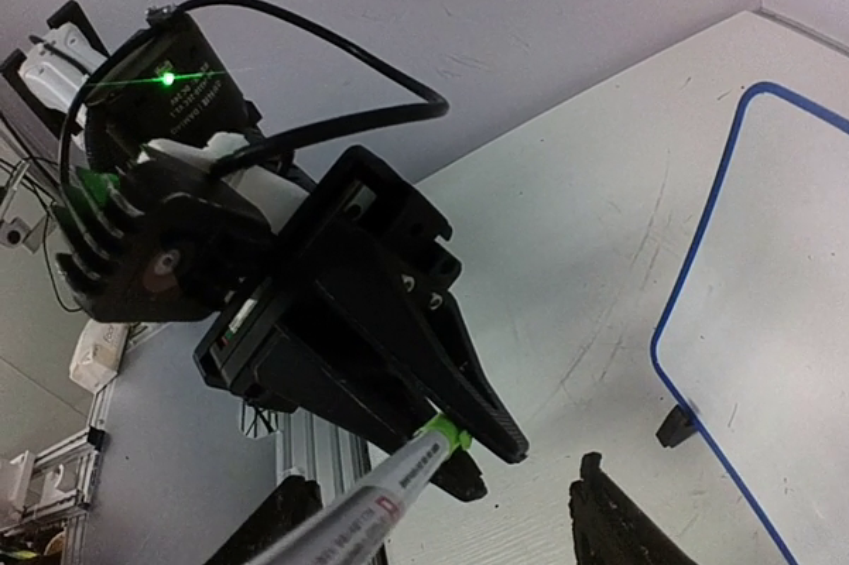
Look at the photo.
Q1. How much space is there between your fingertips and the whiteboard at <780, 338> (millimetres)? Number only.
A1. 217

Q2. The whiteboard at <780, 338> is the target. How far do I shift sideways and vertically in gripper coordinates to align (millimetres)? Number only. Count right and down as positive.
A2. (180, 48)

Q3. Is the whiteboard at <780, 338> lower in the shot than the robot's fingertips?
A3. no

